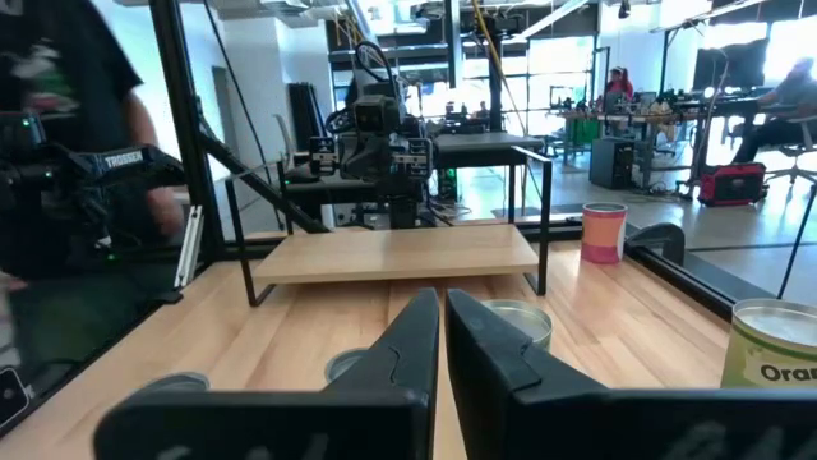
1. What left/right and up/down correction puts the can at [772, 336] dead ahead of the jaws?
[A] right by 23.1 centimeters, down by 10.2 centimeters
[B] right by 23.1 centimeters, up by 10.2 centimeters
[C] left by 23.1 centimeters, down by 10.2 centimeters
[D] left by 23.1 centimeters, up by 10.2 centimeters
[A] right by 23.1 centimeters, down by 10.2 centimeters
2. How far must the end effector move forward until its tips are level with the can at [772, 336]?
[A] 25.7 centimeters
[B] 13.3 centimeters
[B] 13.3 centimeters
